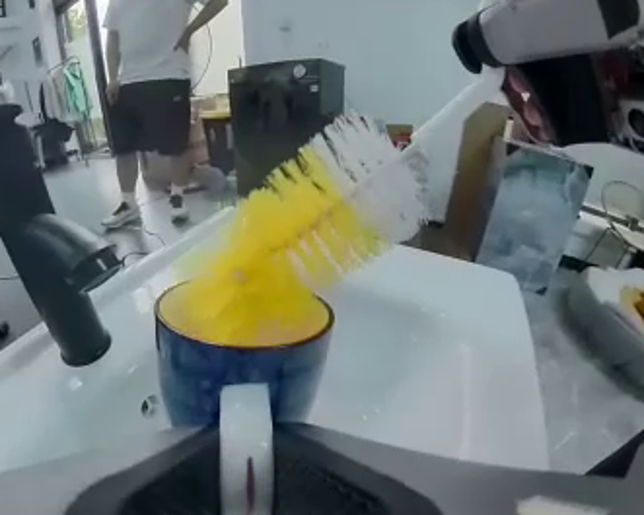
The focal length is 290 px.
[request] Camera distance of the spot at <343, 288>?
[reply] 31 cm.
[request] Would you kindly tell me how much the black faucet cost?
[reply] I'm sorry, but the photo can't tell us how much the faucet cost.
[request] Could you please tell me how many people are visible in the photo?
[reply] There is one person visible, standing in the background.
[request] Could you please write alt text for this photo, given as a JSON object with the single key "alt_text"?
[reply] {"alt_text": "A yellow and white bristle brush reaches into a blue mug held over a white sink, with a person in dark shorts standing in the background."}
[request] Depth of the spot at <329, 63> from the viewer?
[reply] 157 cm.
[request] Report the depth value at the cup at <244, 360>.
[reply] 10 cm.
